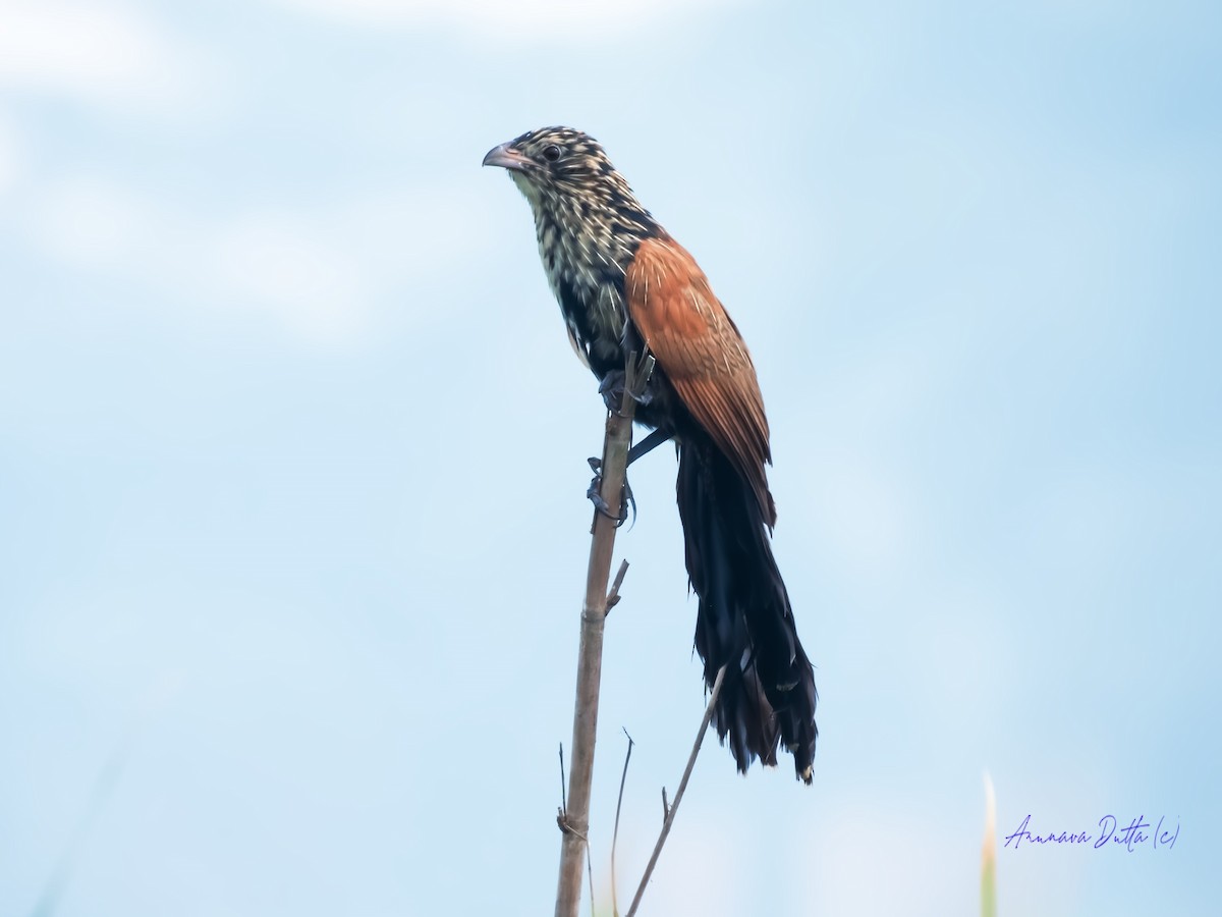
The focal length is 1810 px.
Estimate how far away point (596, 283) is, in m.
0.841
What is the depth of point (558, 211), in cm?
87.3
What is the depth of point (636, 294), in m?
0.816
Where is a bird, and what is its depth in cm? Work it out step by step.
Location: (688, 411)
Edge pixels: (566, 127), (811, 777)
Size in pixels = √((811 − 566)² + (777 − 127)²) = 695 px
Actual size ≈ 31.0 cm
Distance from the camera = focal length × actual size / size in pixels = 1810 × 31.0 / 695 = 80.7 cm
